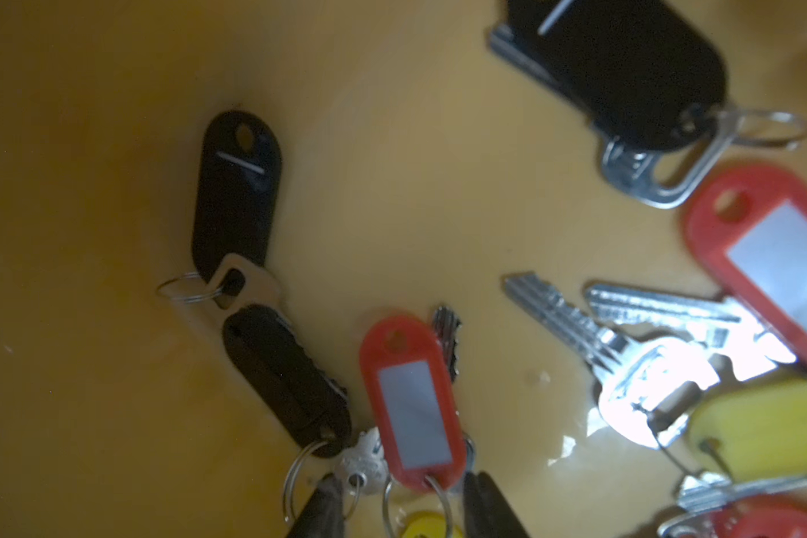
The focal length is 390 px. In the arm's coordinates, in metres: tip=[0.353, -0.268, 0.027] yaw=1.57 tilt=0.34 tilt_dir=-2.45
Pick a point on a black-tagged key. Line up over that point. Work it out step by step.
Black-tagged key: pixel (305, 398)
Where the gripper would land: (411, 462)
Offset right in the picture ≈ -0.030 m
Offset up in the picture ≈ 0.015 m
Picture right, in the arm's axes = (cos(yaw), sin(yaw)) = (cos(1.57), sin(1.57)) = (0.001, 1.000)
Picture up, in the arm's axes = (-sin(yaw), cos(yaw)) = (-1.000, 0.001)
Move = offset right × picture right + offset up × picture up = -0.030 × (0.001, 1.000) + 0.015 × (-1.000, 0.001) = (-0.015, -0.030) m
New position = tip + move = (0.353, -0.268) + (-0.015, -0.030) = (0.338, -0.298) m
Length of the move = √((-0.015)² + (-0.030)²) = 0.034 m
Lined up before the move (within 0.02 m)? 0.034 ≥ 0.02, so no
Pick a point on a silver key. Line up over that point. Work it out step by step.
Silver key: pixel (722, 326)
Where the gripper would land: (411, 462)
Offset right in the picture ≈ 0.071 m
Offset up in the picture ≈ 0.039 m
Picture right, in the arm's axes = (cos(yaw), sin(yaw)) = (cos(1.57), sin(1.57)) = (0.001, 1.000)
Picture up, in the arm's axes = (-sin(yaw), cos(yaw)) = (-1.000, 0.001)
Move = offset right × picture right + offset up × picture up = 0.071 × (0.001, 1.000) + 0.039 × (-1.000, 0.001) = (-0.039, 0.071) m
New position = tip + move = (0.353, -0.268) + (-0.039, 0.071) = (0.314, -0.197) m
Length of the move = √((-0.039)² + 0.071²) = 0.081 m
Lined up before the move (within 0.02 m)? 0.081 ≥ 0.02, so no
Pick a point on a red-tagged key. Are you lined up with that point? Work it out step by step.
Red-tagged key: pixel (405, 371)
Where the gripper would land: (411, 462)
Offset right in the picture ≈ -0.002 m
Offset up in the picture ≈ 0.024 m
Picture right, in the arm's axes = (cos(yaw), sin(yaw)) = (cos(1.57), sin(1.57)) = (0.001, 1.000)
Picture up, in the arm's axes = (-sin(yaw), cos(yaw)) = (-1.000, 0.001)
Move = offset right × picture right + offset up × picture up = -0.002 × (0.001, 1.000) + 0.024 × (-1.000, 0.001) = (-0.024, -0.002) m
New position = tip + move = (0.353, -0.268) + (-0.024, -0.002) = (0.329, -0.270) m
Length of the move = √((-0.024)² + (-0.002)²) = 0.024 m
Lined up (within 0.02 m)? 0.024 ≥ 0.02, so no
